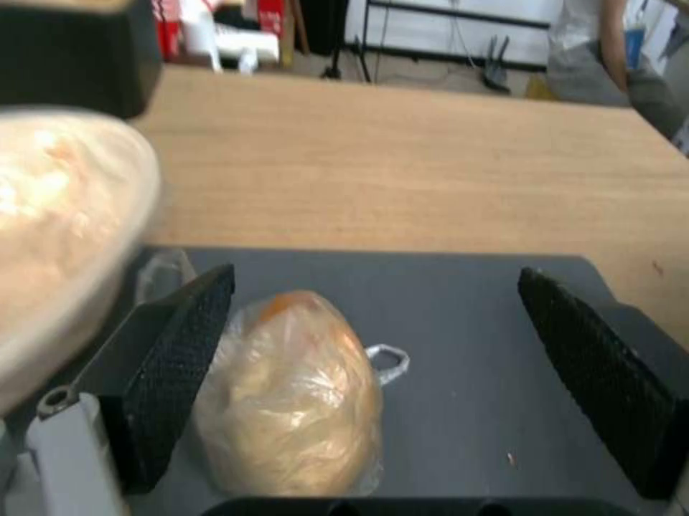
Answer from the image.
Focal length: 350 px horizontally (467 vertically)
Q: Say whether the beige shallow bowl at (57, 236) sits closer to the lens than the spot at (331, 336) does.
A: no
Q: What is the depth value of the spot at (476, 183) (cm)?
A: 36.2 cm
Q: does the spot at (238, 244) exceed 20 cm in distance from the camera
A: yes
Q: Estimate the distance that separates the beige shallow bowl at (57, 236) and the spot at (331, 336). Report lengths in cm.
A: 18.5 cm
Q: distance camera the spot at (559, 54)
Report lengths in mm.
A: 1368 mm
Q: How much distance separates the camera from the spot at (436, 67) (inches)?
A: 89.3 in
